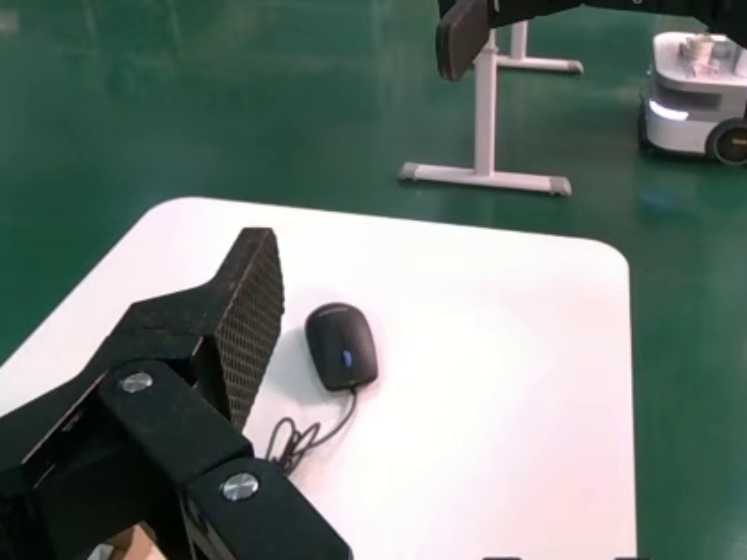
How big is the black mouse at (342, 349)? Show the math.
Actual span ~ 8.0 cm
Opposite edges: (331, 305), (352, 388)
Span in the image = sqrt((352 - 331)**2 + (388 - 305)**2) = 86 px
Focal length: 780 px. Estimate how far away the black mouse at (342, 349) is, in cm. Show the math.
Distance from the camera = focal length * actual span / span in the image = 780 * 8.0 / 86 = 72.6 cm
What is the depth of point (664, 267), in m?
2.09
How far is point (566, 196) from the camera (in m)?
2.39
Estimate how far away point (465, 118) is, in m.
2.84
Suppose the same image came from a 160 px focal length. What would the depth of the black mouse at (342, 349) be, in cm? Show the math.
Distance from the camera = focal length * actual span / span in the image = 160 * 8.0 / 86 = 14.9 cm
